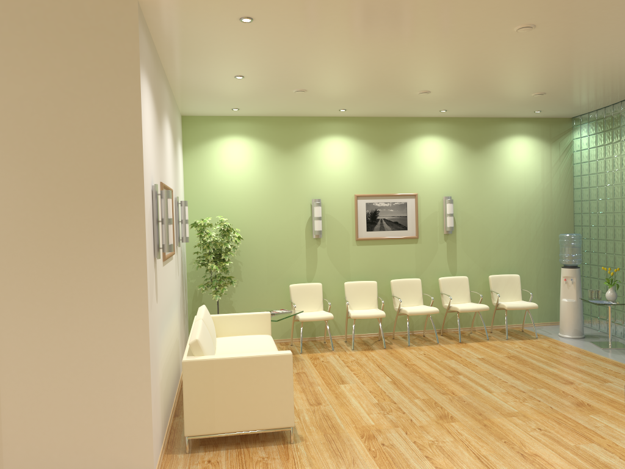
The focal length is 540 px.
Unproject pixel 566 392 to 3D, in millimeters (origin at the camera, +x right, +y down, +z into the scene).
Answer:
(2558, 1598, 5460)

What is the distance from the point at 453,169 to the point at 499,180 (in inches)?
31.3

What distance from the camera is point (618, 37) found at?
4.79 m

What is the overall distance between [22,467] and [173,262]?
97.6 inches

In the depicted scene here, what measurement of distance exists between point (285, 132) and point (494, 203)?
349 cm

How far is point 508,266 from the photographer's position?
28.3 ft

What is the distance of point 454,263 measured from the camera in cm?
848

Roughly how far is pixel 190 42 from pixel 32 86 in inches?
57.3

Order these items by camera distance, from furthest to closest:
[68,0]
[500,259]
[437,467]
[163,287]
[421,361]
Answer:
[500,259]
[421,361]
[163,287]
[437,467]
[68,0]

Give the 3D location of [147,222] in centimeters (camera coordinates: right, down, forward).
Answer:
(-117, -8, 384)

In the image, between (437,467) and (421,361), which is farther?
(421,361)

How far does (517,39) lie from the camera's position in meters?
4.76

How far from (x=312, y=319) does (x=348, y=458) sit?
10.9 feet

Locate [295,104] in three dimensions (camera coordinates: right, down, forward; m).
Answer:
(-0.22, -1.73, 7.21)

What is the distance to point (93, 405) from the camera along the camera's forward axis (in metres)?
3.72

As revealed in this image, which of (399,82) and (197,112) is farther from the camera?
(197,112)

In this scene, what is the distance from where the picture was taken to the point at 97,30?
367 cm

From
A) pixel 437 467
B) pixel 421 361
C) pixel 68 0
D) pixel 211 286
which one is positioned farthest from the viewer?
pixel 211 286

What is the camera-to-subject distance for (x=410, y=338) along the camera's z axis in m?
8.09

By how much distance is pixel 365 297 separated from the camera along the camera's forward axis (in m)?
7.99

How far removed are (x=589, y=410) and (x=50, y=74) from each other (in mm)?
5234

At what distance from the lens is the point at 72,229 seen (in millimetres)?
3667

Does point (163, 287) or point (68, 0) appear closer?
point (68, 0)
